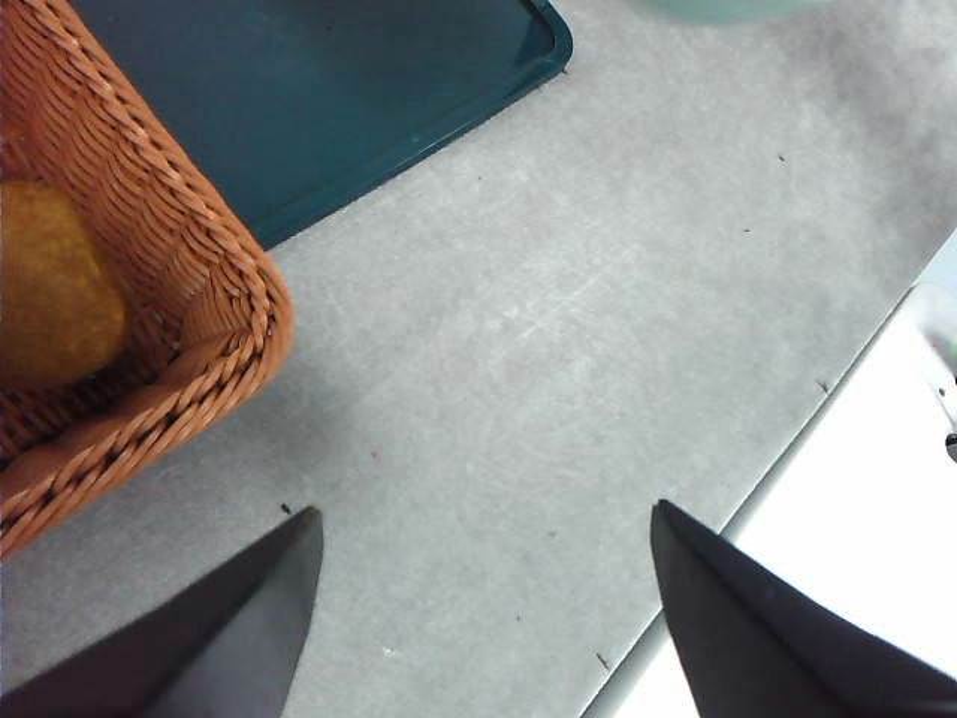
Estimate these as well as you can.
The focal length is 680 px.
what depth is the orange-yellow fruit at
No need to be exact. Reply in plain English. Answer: That's 22 centimeters.
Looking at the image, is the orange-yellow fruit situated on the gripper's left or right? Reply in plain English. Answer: From what I can see, left.
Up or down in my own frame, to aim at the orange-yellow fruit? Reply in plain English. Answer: Camera frame says up.
